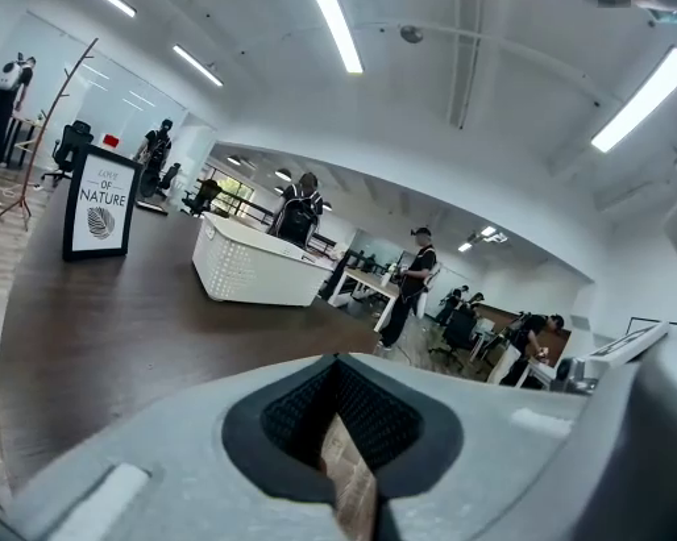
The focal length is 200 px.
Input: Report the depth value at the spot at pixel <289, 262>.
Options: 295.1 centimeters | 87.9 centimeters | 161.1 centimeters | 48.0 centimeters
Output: 48.0 centimeters
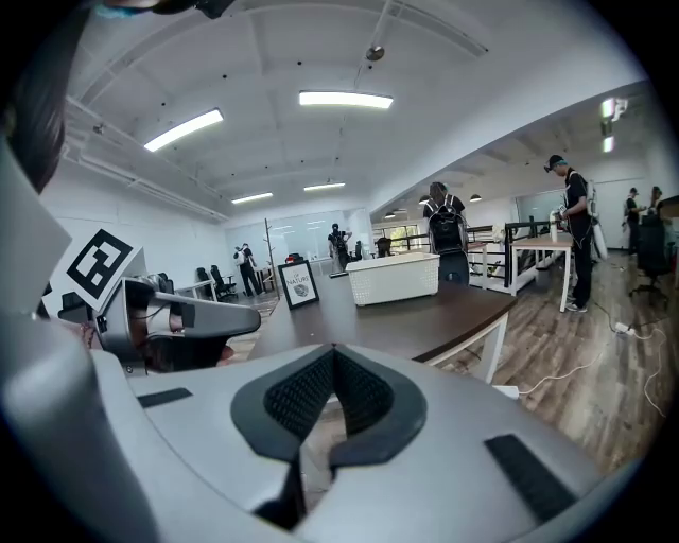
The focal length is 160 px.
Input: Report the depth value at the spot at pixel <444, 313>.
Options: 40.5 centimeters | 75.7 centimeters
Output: 40.5 centimeters
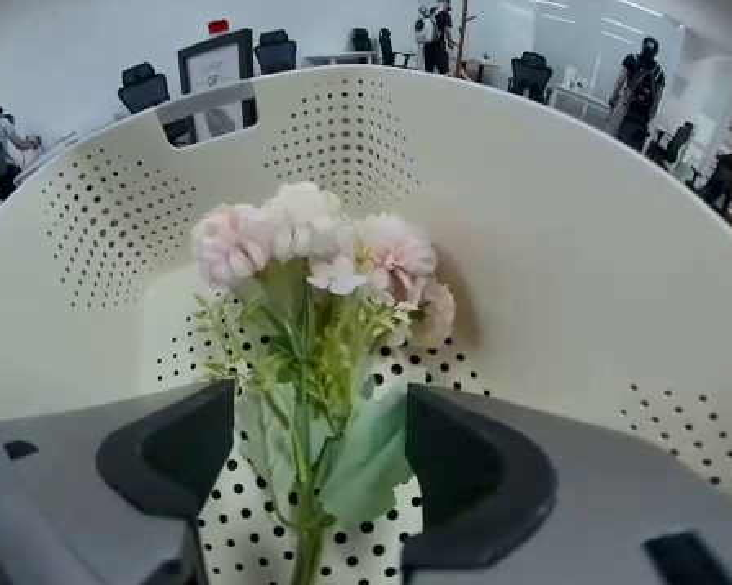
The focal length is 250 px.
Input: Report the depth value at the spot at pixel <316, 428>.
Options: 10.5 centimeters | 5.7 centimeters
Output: 10.5 centimeters
